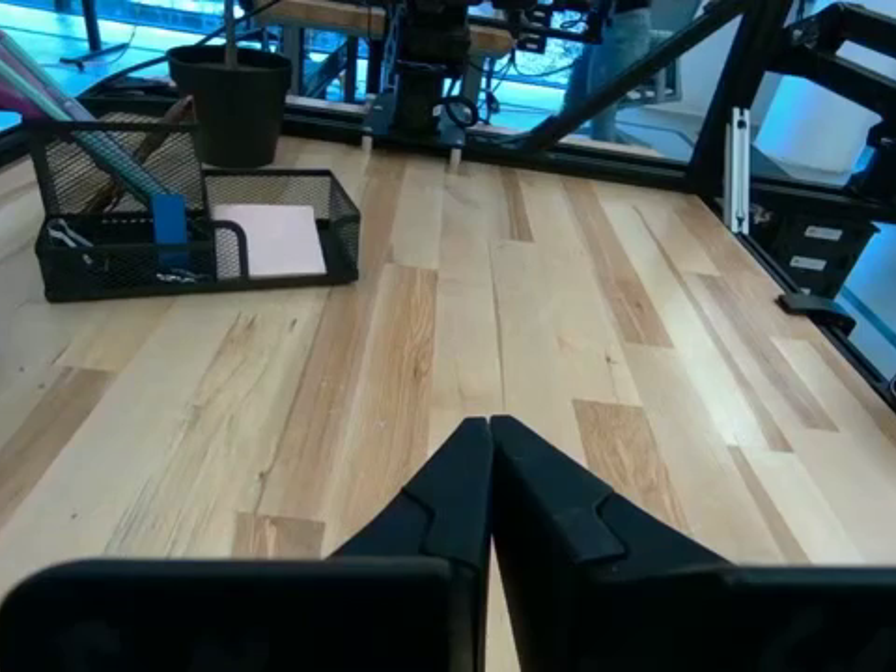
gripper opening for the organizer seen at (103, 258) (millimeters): 117
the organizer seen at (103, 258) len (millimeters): 205
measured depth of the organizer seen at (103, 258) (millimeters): 382
